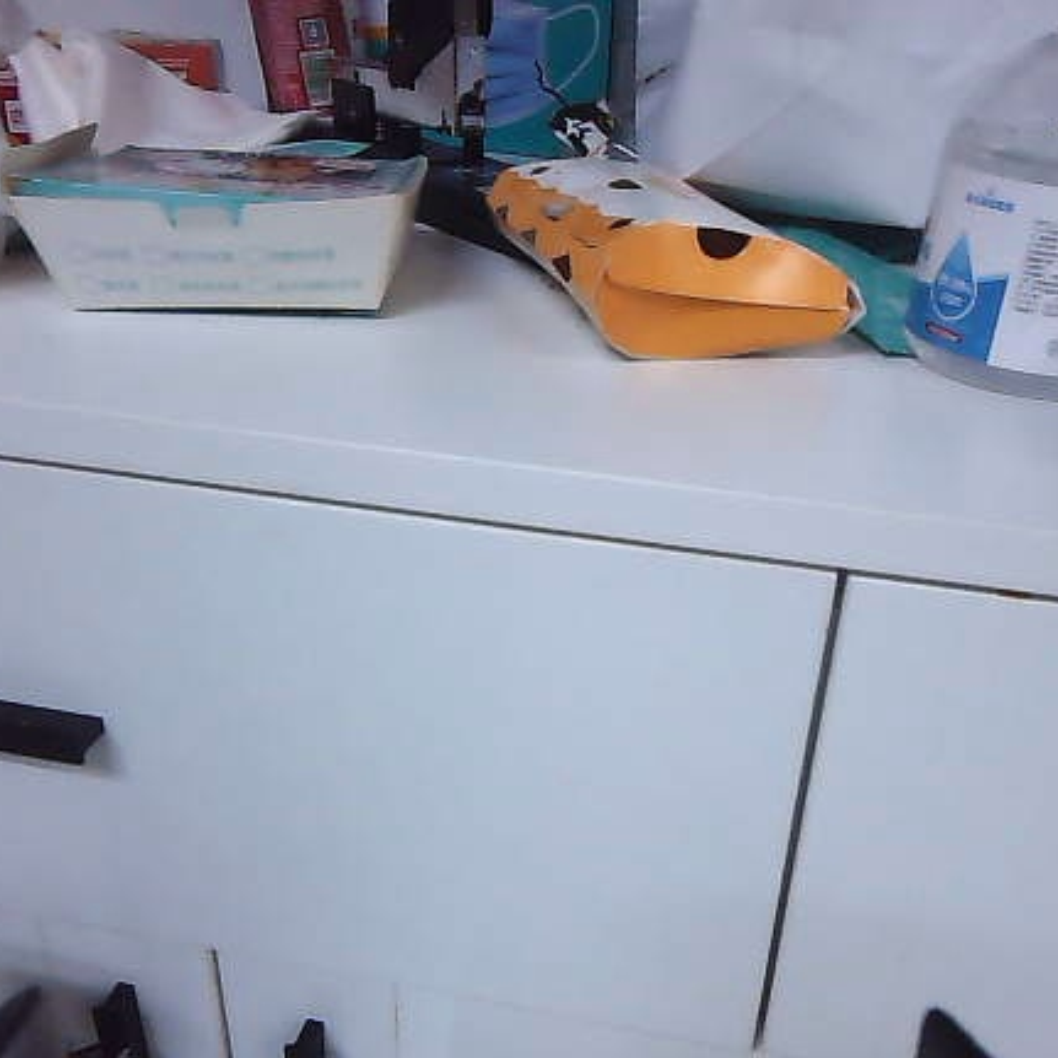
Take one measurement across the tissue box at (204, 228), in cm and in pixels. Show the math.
Actual size ≈ 12.7 cm
Opposite edges: (20, 228), (411, 228)
Apparent size = 411 − 20 = 391 px
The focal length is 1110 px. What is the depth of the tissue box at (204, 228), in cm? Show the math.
Distance from the camera = focal length × actual size ÷ apparent size = 1110 × 12.7 ÷ 391 = 36.1 cm
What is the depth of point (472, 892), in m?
0.375
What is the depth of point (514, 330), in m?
0.401
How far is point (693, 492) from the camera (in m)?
0.293
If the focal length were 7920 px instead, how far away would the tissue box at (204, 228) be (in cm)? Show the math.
Distance from the camera = focal length × actual size ÷ apparent size = 7920 × 12.7 ÷ 391 = 257.2 cm
